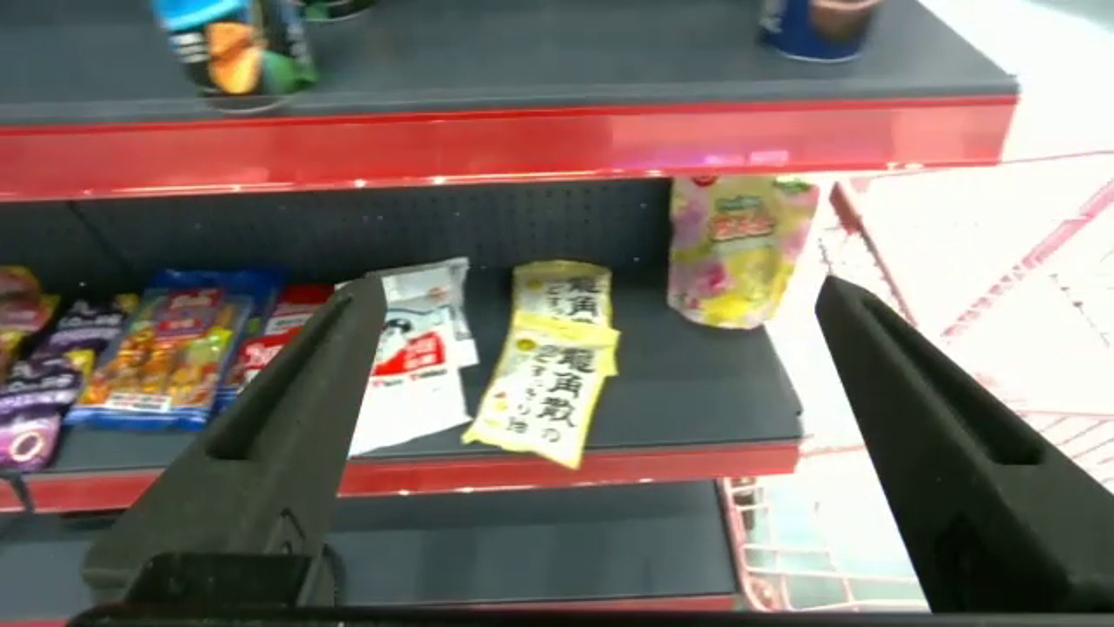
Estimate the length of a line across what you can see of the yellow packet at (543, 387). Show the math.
Real size ≈ 12.4 cm
Edge pixels: (497, 369), (594, 407)
Apparent size = √((594 − 497)² + (407 − 369)²) = 104 px
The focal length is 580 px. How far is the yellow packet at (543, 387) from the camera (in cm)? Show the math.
Distance from the camera = focal length × real size ÷ apparent size = 580 × 12.4 ÷ 104 = 69.2 cm
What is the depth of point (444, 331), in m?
0.69
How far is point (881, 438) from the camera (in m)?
0.10
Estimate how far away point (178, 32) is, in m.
0.29
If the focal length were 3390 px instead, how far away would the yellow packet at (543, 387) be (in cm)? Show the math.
Distance from the camera = focal length × real size ÷ apparent size = 3390 × 12.4 ÷ 104 = 404.2 cm
